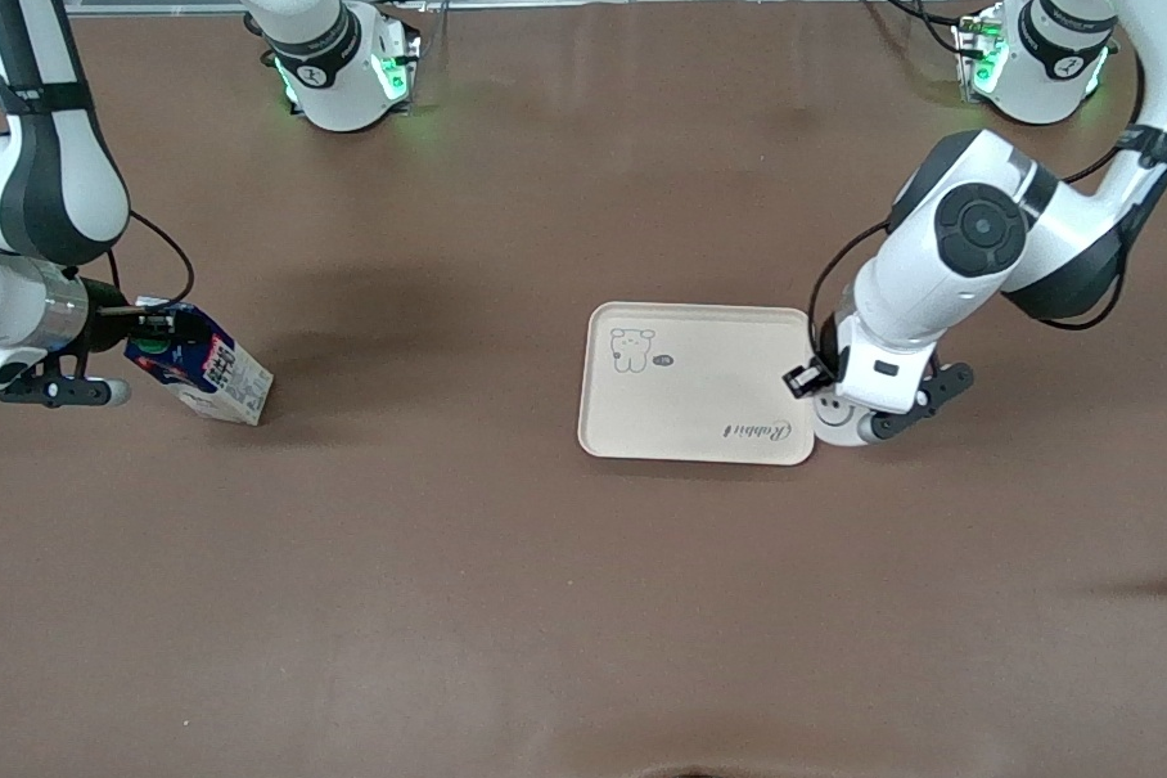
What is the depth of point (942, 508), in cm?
106.9
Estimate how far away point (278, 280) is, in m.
1.201
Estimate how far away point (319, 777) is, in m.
0.973
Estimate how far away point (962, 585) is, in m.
1.033
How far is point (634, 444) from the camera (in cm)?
110.2
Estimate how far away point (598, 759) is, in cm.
96.5
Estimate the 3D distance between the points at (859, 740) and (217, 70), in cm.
134.5
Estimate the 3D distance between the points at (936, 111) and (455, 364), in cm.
80.6
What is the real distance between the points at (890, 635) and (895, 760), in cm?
13.7
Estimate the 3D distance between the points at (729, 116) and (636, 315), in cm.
35.1
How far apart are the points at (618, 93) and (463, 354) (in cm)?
46.9
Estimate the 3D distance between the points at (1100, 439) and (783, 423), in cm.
40.8
